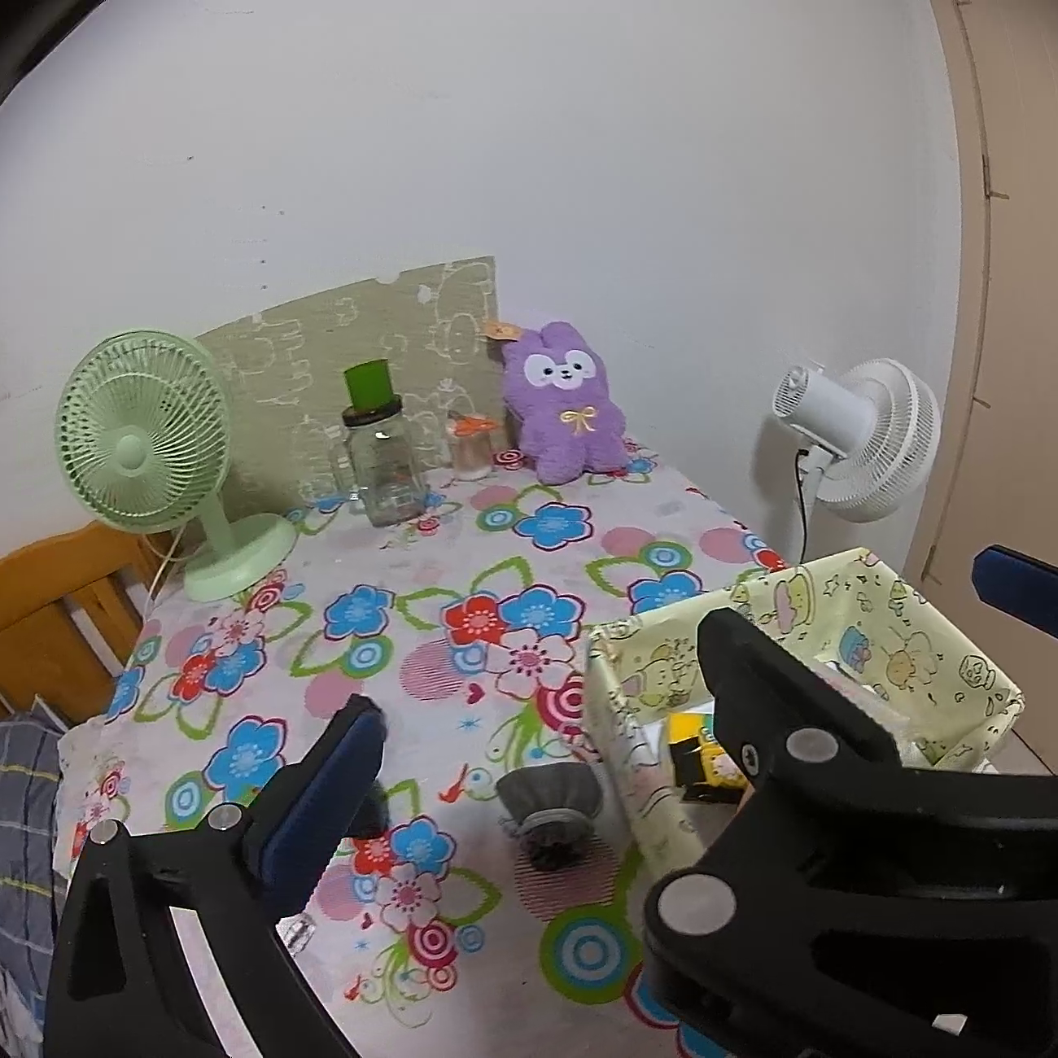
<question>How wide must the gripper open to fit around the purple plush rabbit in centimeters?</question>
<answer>11.8</answer>
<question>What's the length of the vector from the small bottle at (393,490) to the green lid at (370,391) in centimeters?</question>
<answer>11.7</answer>
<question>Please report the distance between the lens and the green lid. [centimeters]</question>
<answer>48.6</answer>
